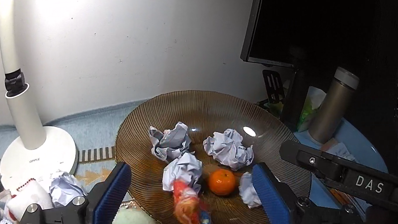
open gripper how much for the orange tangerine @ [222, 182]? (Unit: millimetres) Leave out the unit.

40

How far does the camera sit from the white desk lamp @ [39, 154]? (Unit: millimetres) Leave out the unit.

209

